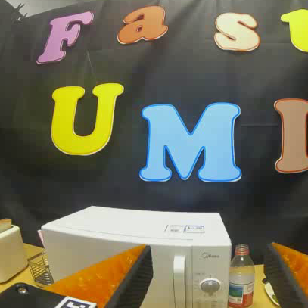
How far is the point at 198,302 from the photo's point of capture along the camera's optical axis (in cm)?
40.1

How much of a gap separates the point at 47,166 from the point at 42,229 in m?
0.500

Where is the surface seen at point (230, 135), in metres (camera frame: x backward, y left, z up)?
(-0.779, -0.247, 0.068)

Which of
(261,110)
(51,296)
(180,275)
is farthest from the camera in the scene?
(261,110)

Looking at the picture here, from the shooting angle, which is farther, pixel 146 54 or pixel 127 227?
pixel 146 54

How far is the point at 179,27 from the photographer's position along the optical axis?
0.867 meters

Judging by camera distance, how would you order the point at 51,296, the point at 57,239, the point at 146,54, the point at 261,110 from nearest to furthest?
the point at 51,296 → the point at 57,239 → the point at 261,110 → the point at 146,54

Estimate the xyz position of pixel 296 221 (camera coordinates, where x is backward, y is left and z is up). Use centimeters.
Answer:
(-69.7, -45.9, -26.8)

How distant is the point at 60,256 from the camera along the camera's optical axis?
44.9 cm

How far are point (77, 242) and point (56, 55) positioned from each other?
928mm

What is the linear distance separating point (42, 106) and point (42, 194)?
40.4 cm

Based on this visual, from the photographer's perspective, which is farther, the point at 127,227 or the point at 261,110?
the point at 261,110

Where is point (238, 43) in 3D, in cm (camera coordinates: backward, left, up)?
(-79.8, -29.4, 47.5)

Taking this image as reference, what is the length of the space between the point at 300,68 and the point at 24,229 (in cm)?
130.1

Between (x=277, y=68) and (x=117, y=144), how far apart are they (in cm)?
64.7

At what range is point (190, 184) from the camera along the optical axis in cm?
79.7

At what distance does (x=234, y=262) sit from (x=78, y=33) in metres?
1.153

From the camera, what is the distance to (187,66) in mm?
841

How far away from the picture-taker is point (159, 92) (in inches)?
33.71

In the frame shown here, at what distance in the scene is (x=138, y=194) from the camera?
0.835 meters

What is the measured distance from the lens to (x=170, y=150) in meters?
0.821

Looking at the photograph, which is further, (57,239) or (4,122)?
(4,122)

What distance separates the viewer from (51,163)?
35.87 inches
